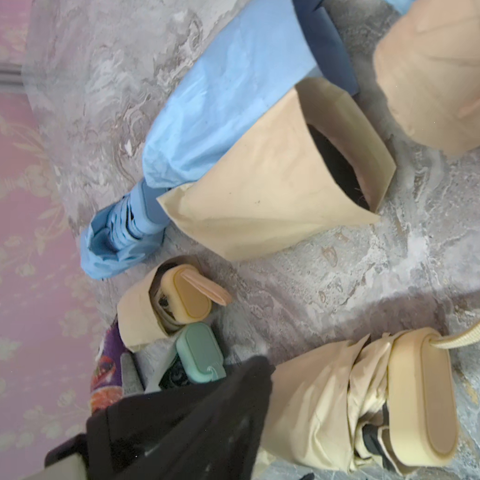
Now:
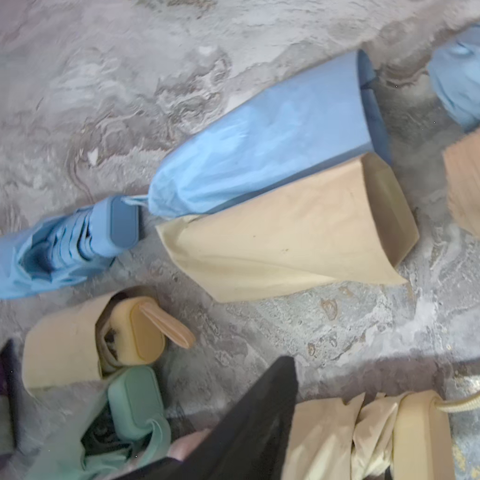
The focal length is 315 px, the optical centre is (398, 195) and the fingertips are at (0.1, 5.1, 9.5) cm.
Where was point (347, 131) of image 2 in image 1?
[290, 60]
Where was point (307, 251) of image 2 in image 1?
[275, 200]
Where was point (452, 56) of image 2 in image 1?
out of view
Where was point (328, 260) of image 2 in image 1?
[295, 205]
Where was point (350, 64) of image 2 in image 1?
out of view
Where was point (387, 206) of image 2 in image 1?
[358, 139]
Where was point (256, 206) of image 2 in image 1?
[225, 162]
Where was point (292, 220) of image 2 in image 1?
[254, 170]
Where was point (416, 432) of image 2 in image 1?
[407, 370]
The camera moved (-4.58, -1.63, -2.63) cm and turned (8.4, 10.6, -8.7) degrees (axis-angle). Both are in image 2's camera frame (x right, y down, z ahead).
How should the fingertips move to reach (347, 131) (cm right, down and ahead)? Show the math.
Match in image 1: (290, 60)
Lens distortion: small
With the camera's turn undone = (290, 60) rotated by (-8.4, -10.6, 8.7) degrees = (248, 84)
Shift in x = 248 - 347 = -99 px
Pixels from centre = 248 - 398 = -150 px
Depth = (focal length * move right - pixels from centre * move ahead) / shift = (315 * (-4.58) - (-150) * (-2.63)) / (-99) = (-1442.7 - 394.5) / (-99) = -1837.2 / (-99) = 18.6 cm
Right of the camera ≈ -3.0 cm
Down from the camera ≈ -3.5 cm
Offset = (right, down, depth) - fingertips = (-3.0, -3.5, 18.6) - (0.1, 5.1, 9.5) = (-3.1, -8.6, 9.1) cm
Between the fingers? no
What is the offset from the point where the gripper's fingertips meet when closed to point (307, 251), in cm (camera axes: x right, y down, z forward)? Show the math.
Match in image 1: (275, 200)
Lens distortion: small
With the camera's turn undone = (275, 200) rotated by (-8.4, -10.6, 8.7) degrees = (197, 224)
Shift in x = 197 - 307 = -110 px
Pixels from centre = 197 - 398 = -201 px
Depth = (focal length * move right - pixels from centre * move ahead) / shift = (315 * (-4.58) - (-201) * (-2.63)) / (-110) = (-1442.7 - 528.63) / (-110) = -1971.33 / (-110) = 17.9 cm
Right of the camera ≈ -5.2 cm
Down from the camera ≈ 3.0 cm
Offset = (right, down, depth) - fingertips = (-5.2, 3.0, 17.9) - (0.1, 5.1, 9.5) = (-5.3, -2.1, 8.4) cm
Between the fingers? no
